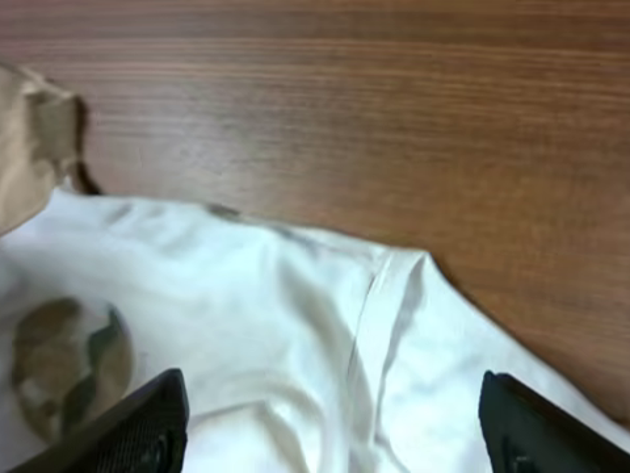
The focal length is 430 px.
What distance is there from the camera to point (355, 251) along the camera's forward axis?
0.190 m

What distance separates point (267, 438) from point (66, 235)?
6.10 inches

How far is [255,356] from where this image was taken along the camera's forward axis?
0.205 m

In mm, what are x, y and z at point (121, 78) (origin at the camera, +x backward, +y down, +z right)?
(-237, -86, -105)

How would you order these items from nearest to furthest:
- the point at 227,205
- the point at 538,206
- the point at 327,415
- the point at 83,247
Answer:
the point at 538,206 < the point at 327,415 < the point at 227,205 < the point at 83,247

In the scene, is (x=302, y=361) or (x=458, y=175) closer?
(x=458, y=175)

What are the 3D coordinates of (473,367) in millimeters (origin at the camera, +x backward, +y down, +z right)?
(-172, 54, 66)

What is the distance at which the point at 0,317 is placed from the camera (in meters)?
0.259

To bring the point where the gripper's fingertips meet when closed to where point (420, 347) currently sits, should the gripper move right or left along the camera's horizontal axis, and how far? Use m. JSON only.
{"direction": "right", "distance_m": 0.039}

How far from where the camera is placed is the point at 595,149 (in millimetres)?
158

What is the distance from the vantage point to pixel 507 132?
170 millimetres

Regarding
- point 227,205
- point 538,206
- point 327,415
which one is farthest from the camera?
point 227,205

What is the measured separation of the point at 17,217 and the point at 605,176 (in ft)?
0.998

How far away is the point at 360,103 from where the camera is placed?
0.191 meters

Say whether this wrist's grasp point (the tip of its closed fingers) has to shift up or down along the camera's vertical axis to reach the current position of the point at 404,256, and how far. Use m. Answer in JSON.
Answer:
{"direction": "up", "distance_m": 0.026}

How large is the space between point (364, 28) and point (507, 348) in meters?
0.153

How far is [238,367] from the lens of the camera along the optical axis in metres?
0.207

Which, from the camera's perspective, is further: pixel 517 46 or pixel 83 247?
pixel 83 247

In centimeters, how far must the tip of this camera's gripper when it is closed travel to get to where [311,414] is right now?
11.1

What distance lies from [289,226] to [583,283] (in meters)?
0.126

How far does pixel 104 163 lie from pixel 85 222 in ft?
0.111

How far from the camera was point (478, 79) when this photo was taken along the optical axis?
17.4cm

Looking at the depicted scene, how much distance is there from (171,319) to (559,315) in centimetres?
17.8

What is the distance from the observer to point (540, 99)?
166 millimetres

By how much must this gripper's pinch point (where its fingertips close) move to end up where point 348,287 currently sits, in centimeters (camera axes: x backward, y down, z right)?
(-9.6, -1.2, 0.9)

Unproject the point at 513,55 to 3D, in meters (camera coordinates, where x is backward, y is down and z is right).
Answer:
(-0.170, -0.075, 0.082)

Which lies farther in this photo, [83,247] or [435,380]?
[83,247]
